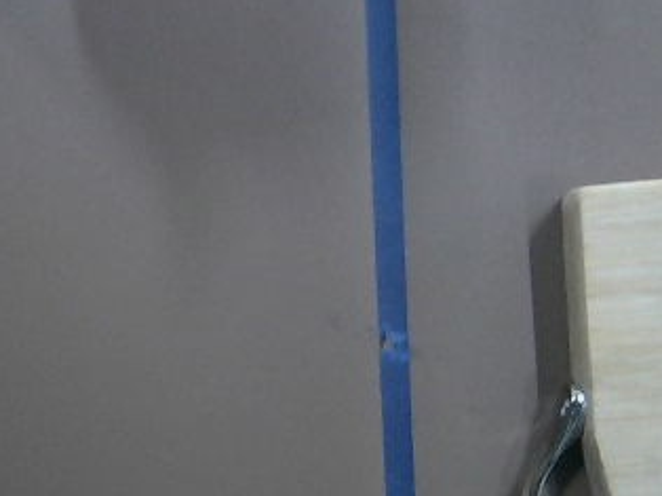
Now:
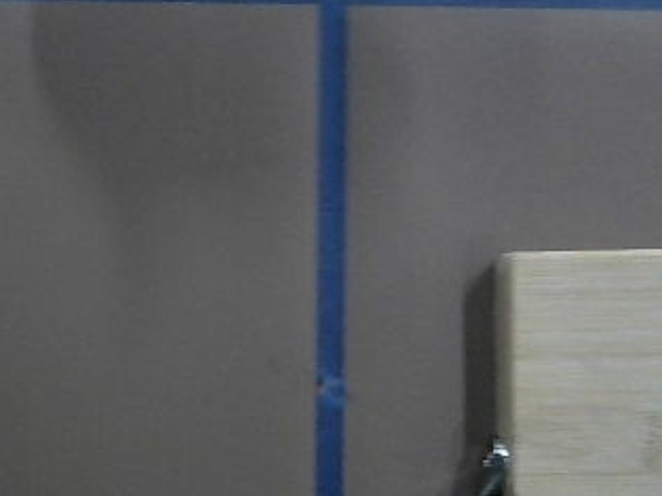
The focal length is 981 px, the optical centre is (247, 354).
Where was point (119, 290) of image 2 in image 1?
[173, 253]
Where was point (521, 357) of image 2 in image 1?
[594, 297]
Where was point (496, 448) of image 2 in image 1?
[573, 394]
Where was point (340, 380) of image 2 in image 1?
[404, 336]
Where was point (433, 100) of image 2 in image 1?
[486, 37]
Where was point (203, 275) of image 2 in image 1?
[258, 233]
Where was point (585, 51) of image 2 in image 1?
out of view
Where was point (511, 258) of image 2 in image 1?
[578, 194]
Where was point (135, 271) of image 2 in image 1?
[189, 233]
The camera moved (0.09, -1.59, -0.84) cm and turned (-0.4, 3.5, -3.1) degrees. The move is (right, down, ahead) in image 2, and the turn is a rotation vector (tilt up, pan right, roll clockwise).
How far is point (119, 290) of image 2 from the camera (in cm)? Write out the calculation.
In image 1: (173, 253)
Lens distortion: small
With the camera's turn undone = (173, 253) rotated by (0.4, -3.5, 3.1) degrees = (118, 240)
Disparity in y = 240 − 290 = -50 px
Pixels from centre = 240 − 354 = -114 px
Depth = (focal length × move down − pixels from centre × move ahead) / disparity = (981 × (-1.59) − (-114) × (-0.84)) / (-50) = (-1559.79 − 95.76) / (-50) = -1655.55 / (-50) = 33.1 cm
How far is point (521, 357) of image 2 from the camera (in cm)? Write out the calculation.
In image 1: (594, 297)
Lens distortion: small
With the camera's turn undone = (594, 297) rotated by (0.4, -3.5, 3.1) degrees = (531, 308)
Disparity in y = 308 − 357 = -49 px
Pixels from centre = 308 − 354 = -46 px
Depth = (focal length × move down − pixels from centre × move ahead) / disparity = (981 × (-1.59) − (-46) × (-0.84)) / (-49) = (-1559.79 − 38.64) / (-49) = -1598.43 / (-49) = 32.6 cm
